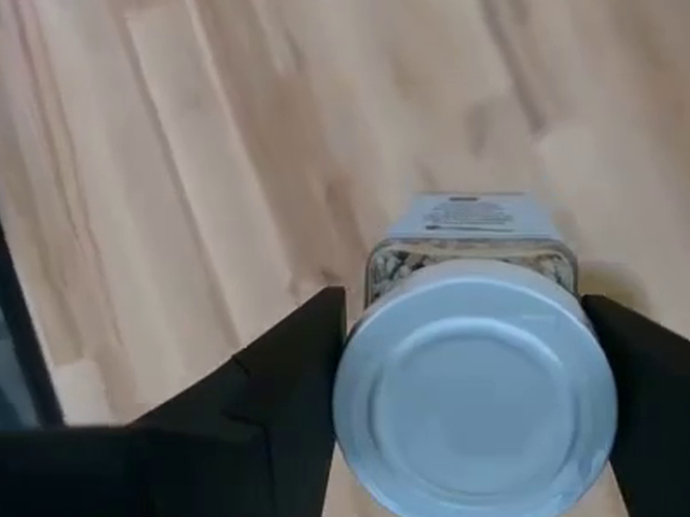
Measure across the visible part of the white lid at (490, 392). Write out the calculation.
True span ≈ 4.3 cm
Endpoints: (335, 392), (614, 392)
Span in the image = 614 - 335 = 279 px
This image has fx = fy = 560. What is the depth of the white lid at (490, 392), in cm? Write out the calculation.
Distance = focal length · true span / span in the image = 560 · 4.3 / 279 = 8.6 cm
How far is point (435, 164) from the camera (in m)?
0.345
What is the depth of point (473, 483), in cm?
8.8
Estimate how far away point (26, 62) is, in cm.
39.0
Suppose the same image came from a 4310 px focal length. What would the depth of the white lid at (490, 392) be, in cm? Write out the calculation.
Distance = focal length · true span / span in the image = 4310 · 4.3 / 279 = 66.4 cm
